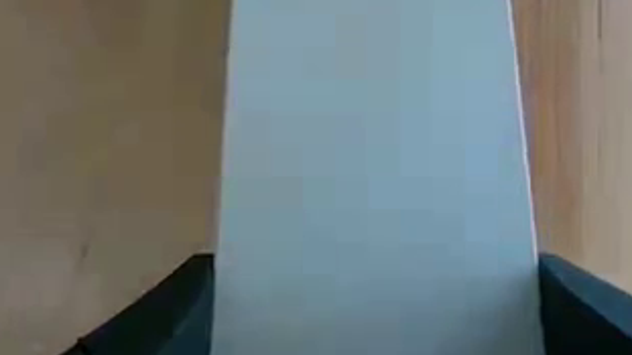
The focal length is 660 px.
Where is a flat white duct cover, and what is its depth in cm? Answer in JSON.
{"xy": [374, 205], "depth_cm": 9.3}
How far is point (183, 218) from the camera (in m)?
0.147
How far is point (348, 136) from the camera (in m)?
0.096
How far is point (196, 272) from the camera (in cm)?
9.4
